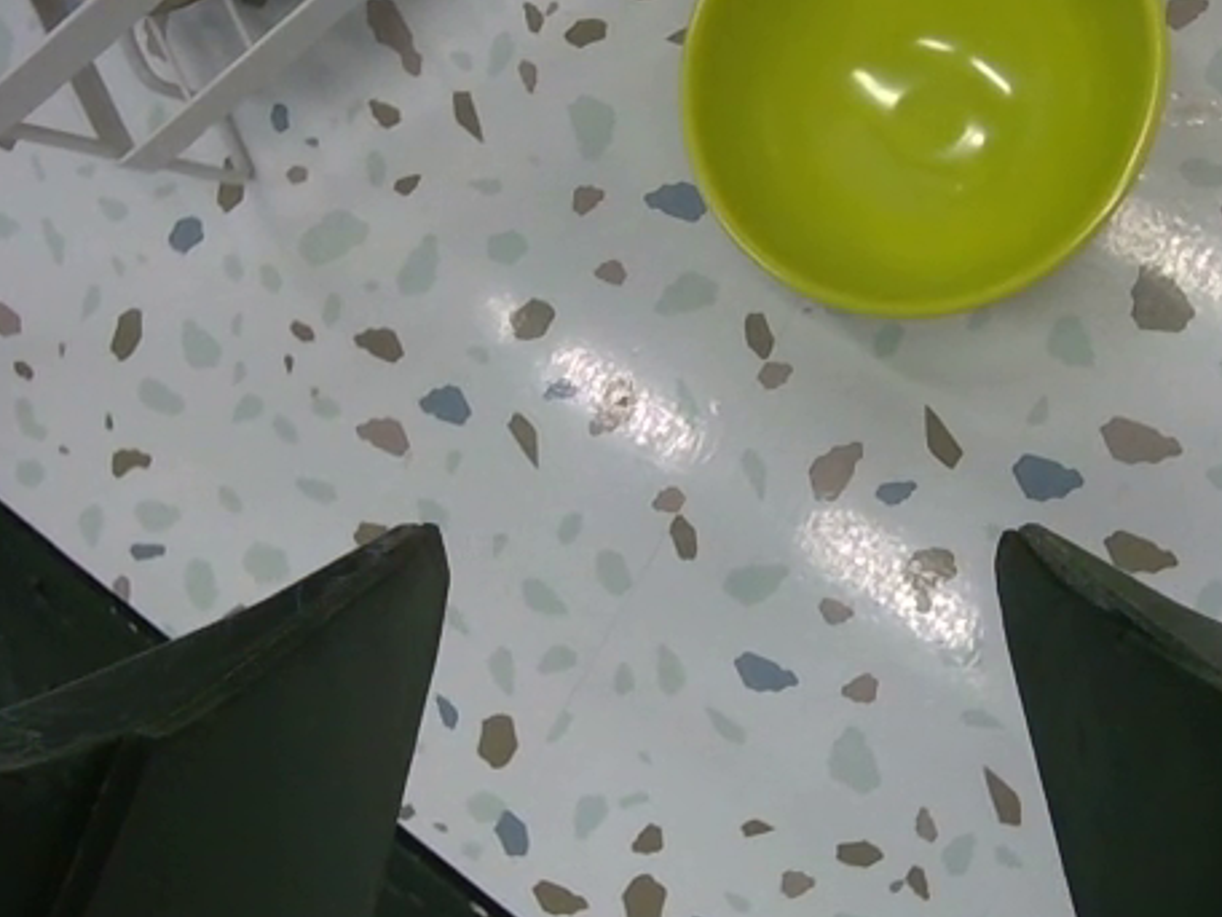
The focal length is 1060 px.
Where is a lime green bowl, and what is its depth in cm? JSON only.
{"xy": [928, 44], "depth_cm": 27.4}
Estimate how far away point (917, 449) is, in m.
0.304
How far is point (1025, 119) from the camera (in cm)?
26.9
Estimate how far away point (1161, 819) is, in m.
0.093
